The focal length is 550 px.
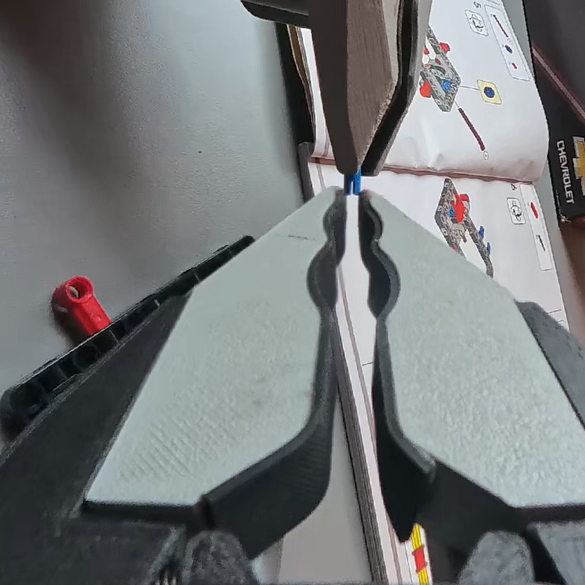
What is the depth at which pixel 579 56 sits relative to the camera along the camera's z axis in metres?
0.35

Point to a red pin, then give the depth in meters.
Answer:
(80,299), 0.156 meters

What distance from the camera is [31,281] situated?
0.16m

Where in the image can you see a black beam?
[94,353]

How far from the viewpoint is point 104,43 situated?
18.1 cm

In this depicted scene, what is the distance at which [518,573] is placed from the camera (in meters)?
0.06

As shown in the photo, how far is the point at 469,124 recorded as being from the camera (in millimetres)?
285

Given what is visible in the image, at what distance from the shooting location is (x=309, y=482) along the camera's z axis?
75mm
